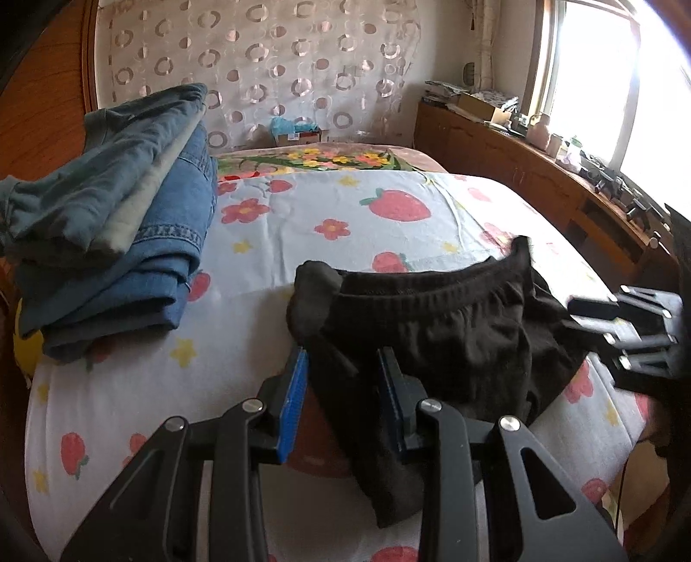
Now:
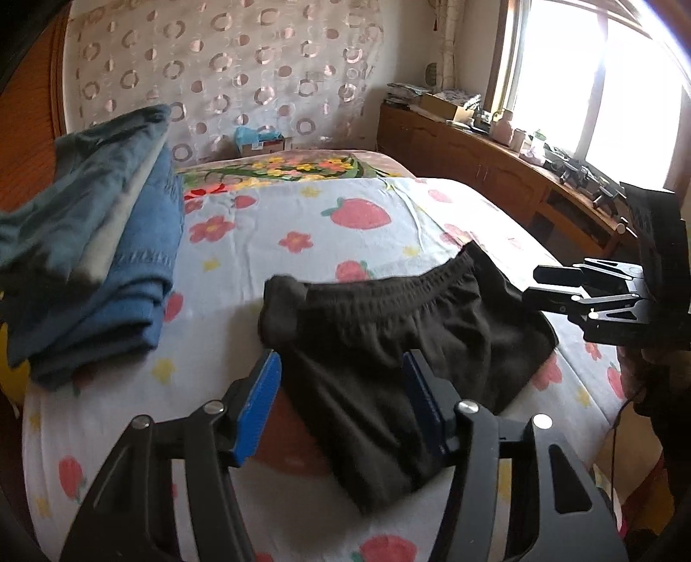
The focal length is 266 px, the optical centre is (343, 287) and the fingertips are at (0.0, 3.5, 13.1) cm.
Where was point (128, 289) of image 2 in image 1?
[152, 263]
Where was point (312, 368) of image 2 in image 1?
[343, 364]
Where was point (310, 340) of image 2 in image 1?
[343, 333]
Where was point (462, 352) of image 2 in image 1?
[506, 358]
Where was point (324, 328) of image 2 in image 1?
[358, 322]
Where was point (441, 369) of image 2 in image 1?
[482, 375]
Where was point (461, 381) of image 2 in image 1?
[502, 388]
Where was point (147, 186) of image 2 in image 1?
[179, 161]
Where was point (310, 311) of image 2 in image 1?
[344, 303]
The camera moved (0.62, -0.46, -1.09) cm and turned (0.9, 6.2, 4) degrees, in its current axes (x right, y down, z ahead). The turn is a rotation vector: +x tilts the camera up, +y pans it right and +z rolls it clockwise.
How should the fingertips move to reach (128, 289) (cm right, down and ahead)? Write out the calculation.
In image 1: (152, 263)
Lens distortion: too large to triangulate
Depth by eye ~ 12.4 cm
Right of the camera ~ -13.2 cm
Down from the camera ~ 0.2 cm
From the fingertips = (right, down, depth) - fingertips = (-13.2, 0.2, 12.4) - (0.0, 3.5, 13.1) = (-13.2, -3.3, -0.7) cm
Between the fingers? no
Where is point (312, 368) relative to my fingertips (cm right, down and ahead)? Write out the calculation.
In image 1: (343, 364)
Lens distortion: small
Corrected for the turn = (343, 364) rotated by (-0.9, -6.2, -4) degrees = (320, 370)
Parallax in x = 320 - 312 = 8 px, too small to triangulate
Depth by eye ~ 14.5 cm
Right of the camera ~ -1.7 cm
Down from the camera ~ 4.6 cm
From the fingertips = (right, down, depth) - fingertips = (-1.7, 4.6, 14.5) - (0.0, 3.5, 13.1) = (-1.7, 1.1, 1.4) cm
Between the fingers? maybe
